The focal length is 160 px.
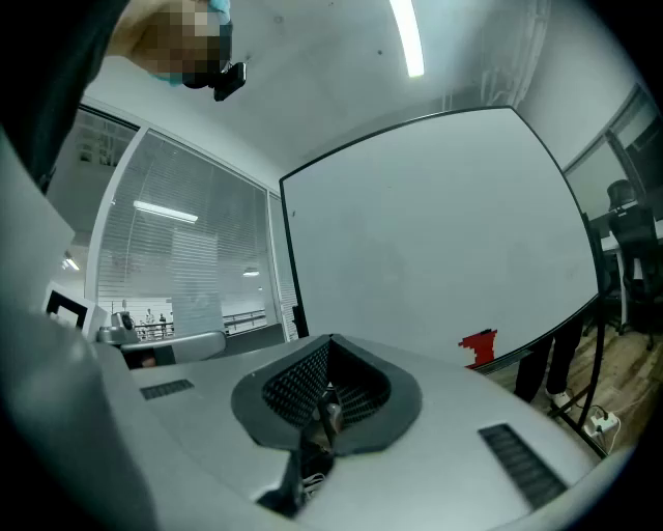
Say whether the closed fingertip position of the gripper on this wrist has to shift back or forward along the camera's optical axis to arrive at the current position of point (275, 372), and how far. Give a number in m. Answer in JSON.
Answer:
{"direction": "back", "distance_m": 0.044}

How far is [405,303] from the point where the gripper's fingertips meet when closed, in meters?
0.353

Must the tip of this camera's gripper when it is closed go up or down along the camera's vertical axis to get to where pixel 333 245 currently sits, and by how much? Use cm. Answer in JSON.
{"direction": "up", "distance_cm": 10.7}

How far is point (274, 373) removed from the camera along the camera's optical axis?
0.061 m

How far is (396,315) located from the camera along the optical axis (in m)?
0.395

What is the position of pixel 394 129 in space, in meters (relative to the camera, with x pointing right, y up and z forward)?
(0.227, 0.484, 0.445)

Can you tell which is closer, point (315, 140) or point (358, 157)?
point (358, 157)

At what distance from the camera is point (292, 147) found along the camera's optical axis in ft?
6.470

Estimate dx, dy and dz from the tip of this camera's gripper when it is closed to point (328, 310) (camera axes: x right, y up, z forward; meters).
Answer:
(-0.002, -0.098, 0.369)

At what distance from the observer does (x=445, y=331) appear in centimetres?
33.6

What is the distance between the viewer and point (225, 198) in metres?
1.204

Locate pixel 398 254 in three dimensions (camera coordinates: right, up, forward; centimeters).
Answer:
(18.3, 2.1, 41.1)

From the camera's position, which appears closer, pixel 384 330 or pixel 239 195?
pixel 384 330

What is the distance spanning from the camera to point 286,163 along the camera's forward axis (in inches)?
79.59

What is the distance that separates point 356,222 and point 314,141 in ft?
7.622

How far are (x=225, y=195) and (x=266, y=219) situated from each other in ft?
1.617

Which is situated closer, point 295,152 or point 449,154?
point 449,154

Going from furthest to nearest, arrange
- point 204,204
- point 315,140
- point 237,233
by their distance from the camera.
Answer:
point 315,140
point 237,233
point 204,204

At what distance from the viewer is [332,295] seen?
0.477 metres

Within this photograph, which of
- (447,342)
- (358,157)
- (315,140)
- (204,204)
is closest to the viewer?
(447,342)

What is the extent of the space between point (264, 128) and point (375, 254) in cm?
220.2

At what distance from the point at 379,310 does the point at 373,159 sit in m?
0.488

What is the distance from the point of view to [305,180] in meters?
0.572

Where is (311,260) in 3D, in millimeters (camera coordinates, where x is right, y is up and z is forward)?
(-68, 4, 519)

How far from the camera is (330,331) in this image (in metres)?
0.464

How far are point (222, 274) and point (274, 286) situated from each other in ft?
1.640

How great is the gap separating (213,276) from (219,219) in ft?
1.597
